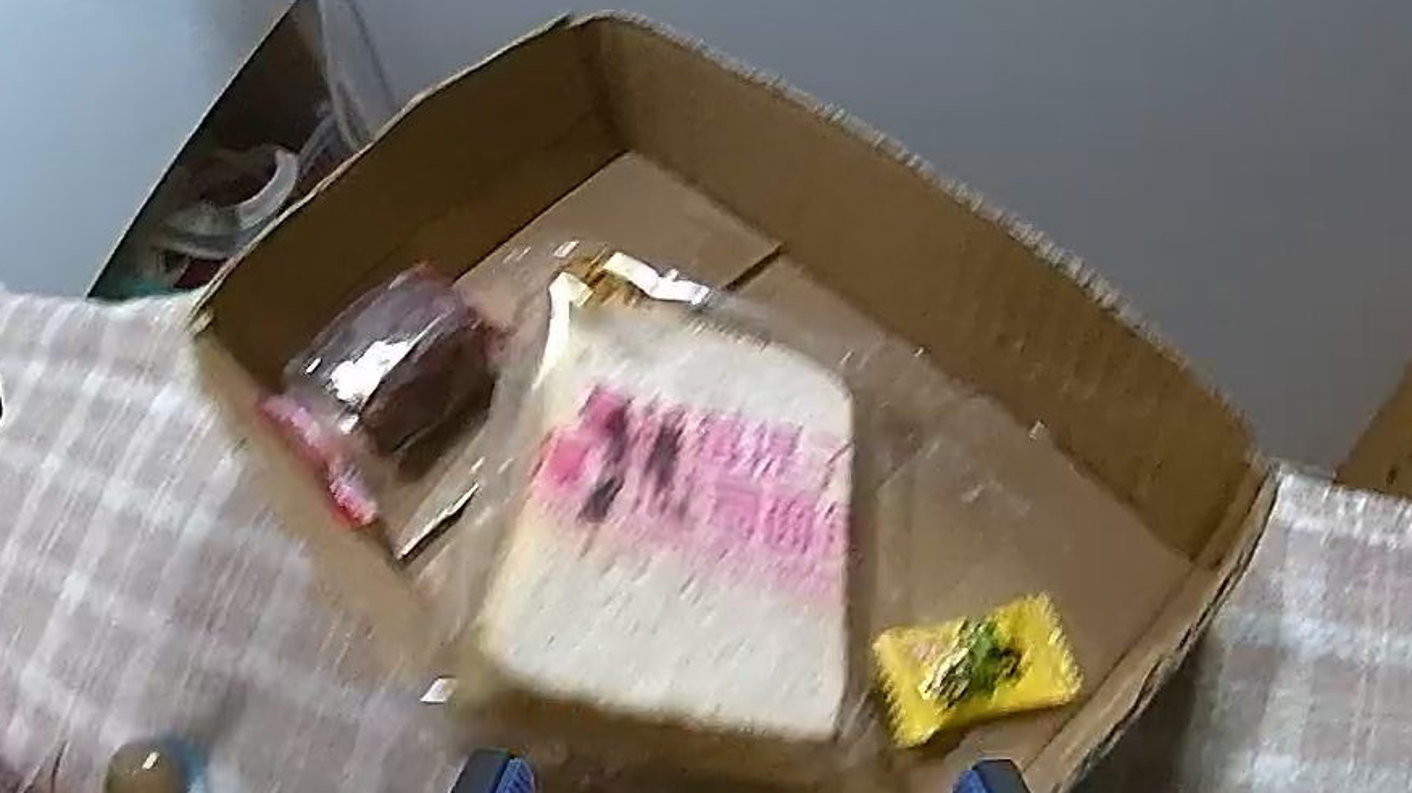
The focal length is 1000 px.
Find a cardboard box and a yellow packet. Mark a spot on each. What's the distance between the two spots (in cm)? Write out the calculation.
Cardboard box: pixel (1133, 492), depth: about 24.5 cm
Yellow packet: pixel (955, 674), depth: about 22.9 cm
Difference in the image plane: about 6.8 cm
Depth difference = 24.5 - 22.9 = 1.6 cm
Total distance = sqrt(difference in the image plane^2 + depth difference^2) = sqrt(6.8^2 + 1.6^2) = 7.0 cm
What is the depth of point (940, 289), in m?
0.261
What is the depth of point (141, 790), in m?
0.248
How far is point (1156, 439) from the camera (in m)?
0.226
